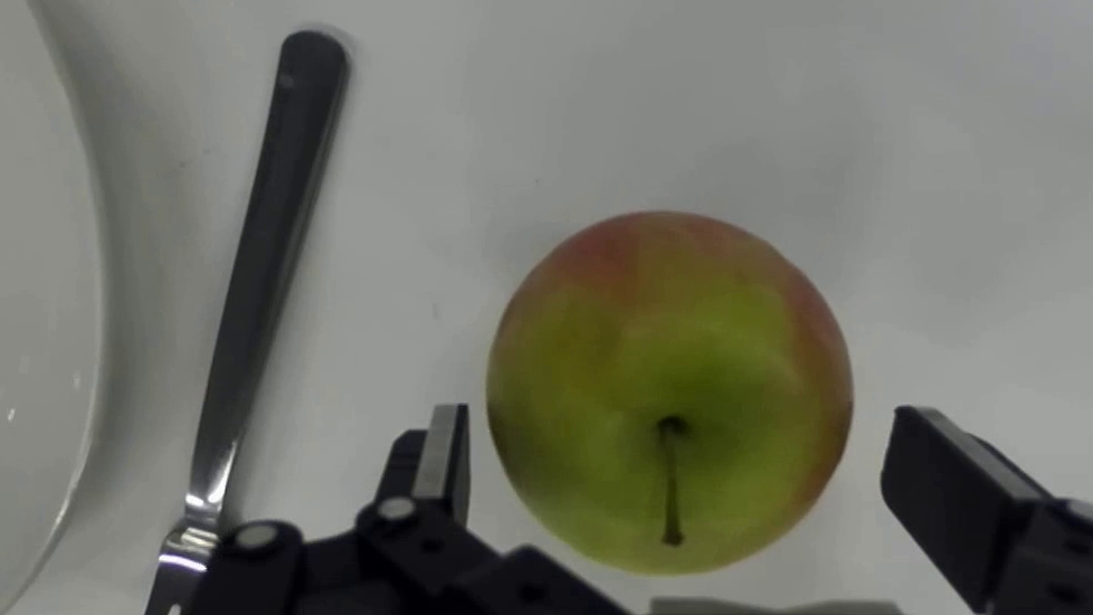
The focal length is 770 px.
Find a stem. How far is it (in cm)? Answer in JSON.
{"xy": [671, 426], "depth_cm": 12.6}
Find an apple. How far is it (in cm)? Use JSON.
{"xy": [671, 374], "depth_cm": 12.4}
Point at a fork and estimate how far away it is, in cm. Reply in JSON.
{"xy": [313, 68], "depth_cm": 17.0}
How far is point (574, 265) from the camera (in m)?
0.135
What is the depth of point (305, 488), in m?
0.200
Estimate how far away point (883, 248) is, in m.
0.173
